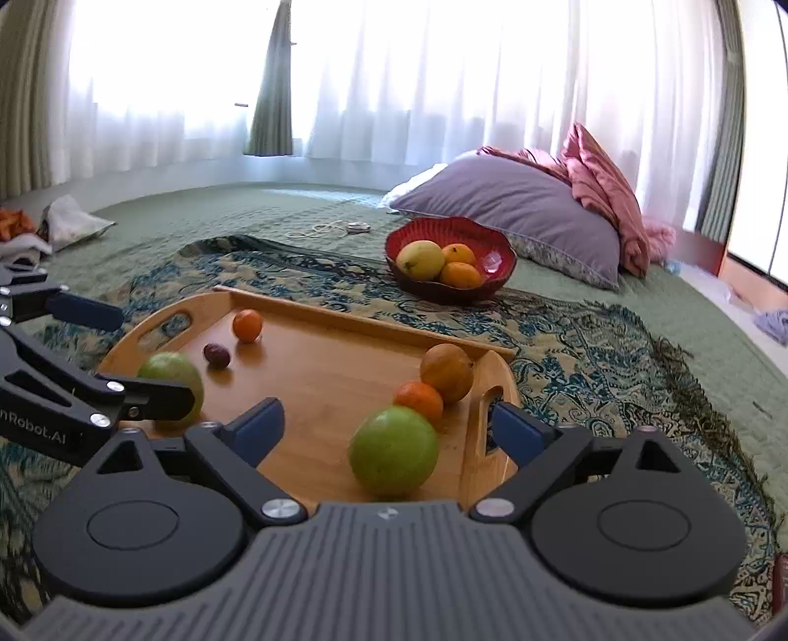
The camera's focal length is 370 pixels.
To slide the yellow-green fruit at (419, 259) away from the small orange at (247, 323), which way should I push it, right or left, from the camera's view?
Right.
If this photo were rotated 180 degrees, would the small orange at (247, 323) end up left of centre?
No.
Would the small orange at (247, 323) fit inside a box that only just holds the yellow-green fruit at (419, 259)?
Yes.
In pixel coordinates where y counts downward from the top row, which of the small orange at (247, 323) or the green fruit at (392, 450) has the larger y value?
The green fruit.
